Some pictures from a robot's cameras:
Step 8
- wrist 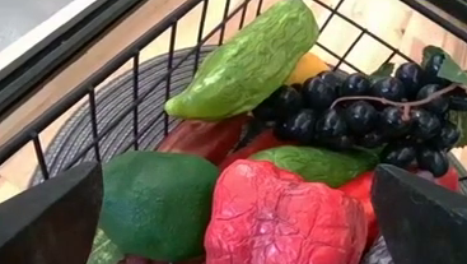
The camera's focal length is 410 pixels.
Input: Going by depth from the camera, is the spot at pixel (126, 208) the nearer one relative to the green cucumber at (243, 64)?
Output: yes
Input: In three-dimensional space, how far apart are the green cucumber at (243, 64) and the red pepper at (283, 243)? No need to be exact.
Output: about 115 mm
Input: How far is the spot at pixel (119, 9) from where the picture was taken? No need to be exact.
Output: about 345 mm
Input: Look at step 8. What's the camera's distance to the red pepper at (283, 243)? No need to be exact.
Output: about 149 mm
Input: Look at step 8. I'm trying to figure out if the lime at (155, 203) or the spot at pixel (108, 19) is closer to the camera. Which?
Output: the lime at (155, 203)
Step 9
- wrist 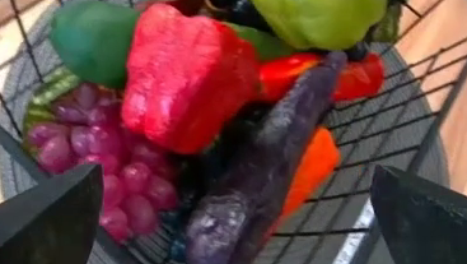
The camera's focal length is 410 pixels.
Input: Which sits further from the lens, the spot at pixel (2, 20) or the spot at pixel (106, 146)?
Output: the spot at pixel (2, 20)
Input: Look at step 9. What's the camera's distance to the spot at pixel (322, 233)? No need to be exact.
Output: about 316 mm
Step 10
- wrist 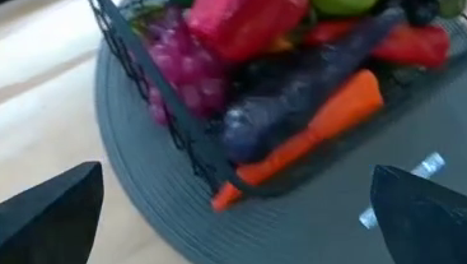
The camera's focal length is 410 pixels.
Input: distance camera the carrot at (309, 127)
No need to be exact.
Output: about 277 mm
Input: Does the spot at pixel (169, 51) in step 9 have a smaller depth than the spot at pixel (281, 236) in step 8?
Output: no
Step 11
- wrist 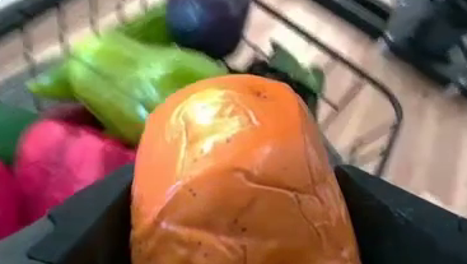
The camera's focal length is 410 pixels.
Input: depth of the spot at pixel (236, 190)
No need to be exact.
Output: about 74 mm
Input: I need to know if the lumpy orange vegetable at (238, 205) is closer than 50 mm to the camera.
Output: no
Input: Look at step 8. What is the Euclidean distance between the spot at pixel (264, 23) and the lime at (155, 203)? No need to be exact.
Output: about 137 mm
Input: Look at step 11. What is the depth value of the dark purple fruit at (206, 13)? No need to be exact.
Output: about 263 mm
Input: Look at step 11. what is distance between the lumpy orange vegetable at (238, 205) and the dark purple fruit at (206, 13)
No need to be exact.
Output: about 210 mm
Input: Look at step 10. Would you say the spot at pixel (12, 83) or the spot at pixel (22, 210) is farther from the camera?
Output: the spot at pixel (12, 83)
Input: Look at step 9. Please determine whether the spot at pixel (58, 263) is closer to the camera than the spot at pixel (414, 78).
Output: yes
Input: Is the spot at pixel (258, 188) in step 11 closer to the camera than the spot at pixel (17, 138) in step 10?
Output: yes
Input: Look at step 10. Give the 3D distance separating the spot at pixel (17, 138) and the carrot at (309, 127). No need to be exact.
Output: about 216 mm
